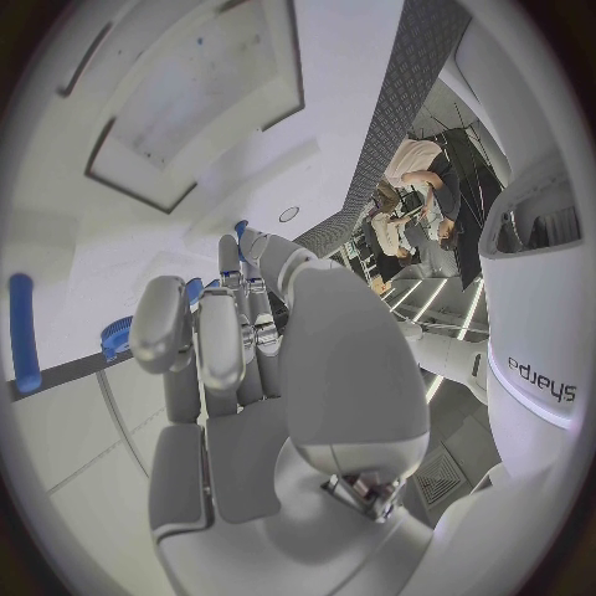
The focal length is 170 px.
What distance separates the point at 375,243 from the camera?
6.242 ft

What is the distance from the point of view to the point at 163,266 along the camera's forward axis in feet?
0.368

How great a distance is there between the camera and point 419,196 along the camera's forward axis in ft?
5.971

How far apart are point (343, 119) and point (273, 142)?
0.052 m

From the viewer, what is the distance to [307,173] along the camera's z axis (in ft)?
0.393

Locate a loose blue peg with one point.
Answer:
(21, 328)

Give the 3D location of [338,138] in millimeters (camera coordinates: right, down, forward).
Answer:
(34, -94, 99)

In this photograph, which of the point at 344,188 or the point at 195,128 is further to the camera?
the point at 344,188

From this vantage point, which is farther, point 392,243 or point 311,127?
point 392,243

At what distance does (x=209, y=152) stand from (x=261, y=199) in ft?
0.222

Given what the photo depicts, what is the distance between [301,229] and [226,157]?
16.4 centimetres

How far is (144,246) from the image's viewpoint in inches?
3.21

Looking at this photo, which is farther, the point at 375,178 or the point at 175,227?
the point at 375,178

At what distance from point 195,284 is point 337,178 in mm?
171

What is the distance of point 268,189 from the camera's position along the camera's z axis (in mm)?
109

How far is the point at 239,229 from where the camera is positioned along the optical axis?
0.122 meters

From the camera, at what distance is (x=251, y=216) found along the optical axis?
12.7cm

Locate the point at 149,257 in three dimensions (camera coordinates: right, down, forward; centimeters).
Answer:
(-10.4, -2.3, 9.4)

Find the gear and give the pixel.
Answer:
(114, 335)
